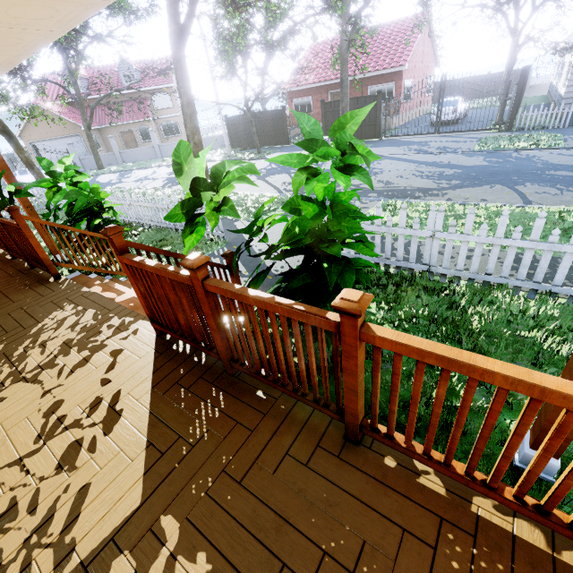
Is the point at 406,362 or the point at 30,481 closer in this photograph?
the point at 30,481

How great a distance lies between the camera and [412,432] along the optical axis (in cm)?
150

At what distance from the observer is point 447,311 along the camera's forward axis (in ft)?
13.0

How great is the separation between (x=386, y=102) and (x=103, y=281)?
1868 cm

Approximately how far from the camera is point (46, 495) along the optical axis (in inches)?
70.6

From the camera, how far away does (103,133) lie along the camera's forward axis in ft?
108

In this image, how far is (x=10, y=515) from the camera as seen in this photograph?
172cm

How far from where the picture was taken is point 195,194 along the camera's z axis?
8.91 ft

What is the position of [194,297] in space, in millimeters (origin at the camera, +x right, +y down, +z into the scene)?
(-690, 84, 2154)

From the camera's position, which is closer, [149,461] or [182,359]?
[149,461]

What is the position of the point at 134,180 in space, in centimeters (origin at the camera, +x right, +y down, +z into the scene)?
(-996, -696, 1880)

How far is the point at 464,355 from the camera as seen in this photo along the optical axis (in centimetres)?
111

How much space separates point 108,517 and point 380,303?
3.74 m

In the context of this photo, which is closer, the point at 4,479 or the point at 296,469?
the point at 296,469

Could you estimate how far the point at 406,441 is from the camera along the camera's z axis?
1564mm

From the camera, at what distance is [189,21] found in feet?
28.9

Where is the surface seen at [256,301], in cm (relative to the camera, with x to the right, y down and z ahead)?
(-17, 9, 165)

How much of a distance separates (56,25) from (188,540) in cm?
451

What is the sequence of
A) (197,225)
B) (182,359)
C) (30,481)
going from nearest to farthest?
(30,481)
(182,359)
(197,225)

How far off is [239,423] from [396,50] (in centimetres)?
2717

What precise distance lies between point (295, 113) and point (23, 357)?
3747 mm

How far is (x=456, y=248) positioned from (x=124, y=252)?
5486mm

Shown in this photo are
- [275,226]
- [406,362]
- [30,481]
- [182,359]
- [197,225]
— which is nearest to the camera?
[30,481]
